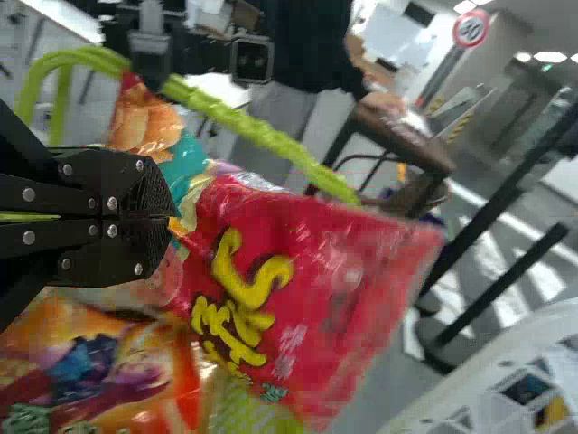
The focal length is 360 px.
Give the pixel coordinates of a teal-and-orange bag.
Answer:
[149,126]

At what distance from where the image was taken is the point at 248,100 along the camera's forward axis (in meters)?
1.325

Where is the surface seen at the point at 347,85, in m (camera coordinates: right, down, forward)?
(0.184, -0.439, 1.203)

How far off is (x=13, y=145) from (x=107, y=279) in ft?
0.170

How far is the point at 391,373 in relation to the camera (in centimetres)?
164.0

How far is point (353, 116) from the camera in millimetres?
1033

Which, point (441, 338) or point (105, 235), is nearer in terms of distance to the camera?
point (105, 235)

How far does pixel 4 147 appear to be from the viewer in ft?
0.318

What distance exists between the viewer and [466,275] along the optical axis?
2.828 metres

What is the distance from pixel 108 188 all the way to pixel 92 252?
0.022m

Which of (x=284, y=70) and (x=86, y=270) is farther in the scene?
(x=284, y=70)

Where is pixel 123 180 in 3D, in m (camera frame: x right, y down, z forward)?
(-0.062, -0.013, 0.129)

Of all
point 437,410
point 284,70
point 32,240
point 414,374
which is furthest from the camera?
point 414,374

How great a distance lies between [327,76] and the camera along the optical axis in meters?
1.184

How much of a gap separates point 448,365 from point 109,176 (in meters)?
2.053

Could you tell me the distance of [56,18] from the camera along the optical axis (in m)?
1.126

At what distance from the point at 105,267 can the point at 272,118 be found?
3.884ft

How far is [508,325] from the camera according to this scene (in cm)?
245.8
